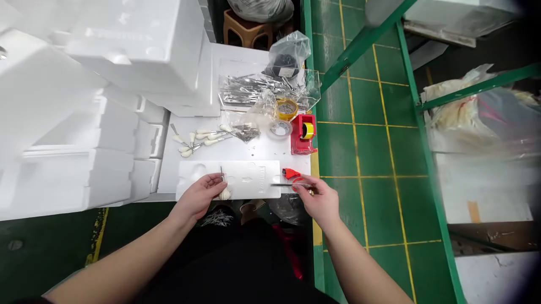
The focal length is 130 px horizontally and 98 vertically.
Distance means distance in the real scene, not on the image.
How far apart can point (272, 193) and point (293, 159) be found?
0.223 m

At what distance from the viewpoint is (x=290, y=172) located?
0.503m

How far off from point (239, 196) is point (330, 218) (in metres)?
0.272

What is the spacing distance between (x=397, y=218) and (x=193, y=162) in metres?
0.998

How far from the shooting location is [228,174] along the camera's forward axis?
1.418 ft

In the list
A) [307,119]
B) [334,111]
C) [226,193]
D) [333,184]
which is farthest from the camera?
[334,111]

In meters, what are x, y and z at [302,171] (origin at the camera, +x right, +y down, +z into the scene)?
(0.150, 0.111, 0.571)

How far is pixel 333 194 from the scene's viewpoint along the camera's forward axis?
28.3 centimetres

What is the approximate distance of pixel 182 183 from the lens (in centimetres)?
42.4

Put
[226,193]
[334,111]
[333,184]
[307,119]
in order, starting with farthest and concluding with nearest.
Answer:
[334,111], [333,184], [307,119], [226,193]

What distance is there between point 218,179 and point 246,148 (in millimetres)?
238

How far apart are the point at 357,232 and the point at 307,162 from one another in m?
0.474

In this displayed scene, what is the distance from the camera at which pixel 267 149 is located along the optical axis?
0.573 m

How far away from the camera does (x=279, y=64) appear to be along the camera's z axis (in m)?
0.510

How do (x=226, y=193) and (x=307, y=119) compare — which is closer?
(x=226, y=193)

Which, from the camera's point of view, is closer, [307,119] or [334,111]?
[307,119]

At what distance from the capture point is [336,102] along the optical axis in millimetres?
694

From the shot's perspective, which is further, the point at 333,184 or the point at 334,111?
the point at 334,111

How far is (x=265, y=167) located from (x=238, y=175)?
9.6 centimetres

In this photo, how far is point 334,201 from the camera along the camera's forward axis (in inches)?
11.04

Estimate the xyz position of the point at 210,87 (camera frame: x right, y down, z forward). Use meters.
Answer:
(-0.205, -0.302, 0.467)

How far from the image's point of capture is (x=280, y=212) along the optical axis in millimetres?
939

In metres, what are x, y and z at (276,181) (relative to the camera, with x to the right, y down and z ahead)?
(0.027, 0.133, 0.449)
